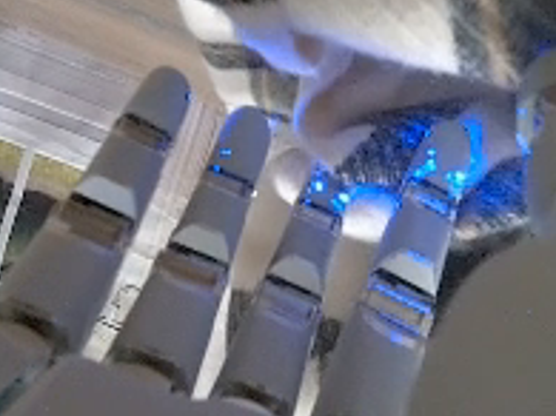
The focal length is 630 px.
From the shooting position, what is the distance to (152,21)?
35.8cm

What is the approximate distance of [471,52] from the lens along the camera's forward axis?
0.418ft

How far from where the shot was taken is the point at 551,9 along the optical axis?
0.119 m

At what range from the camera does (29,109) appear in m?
0.620

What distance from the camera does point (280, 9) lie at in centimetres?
14.1

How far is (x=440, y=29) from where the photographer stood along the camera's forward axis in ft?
0.418
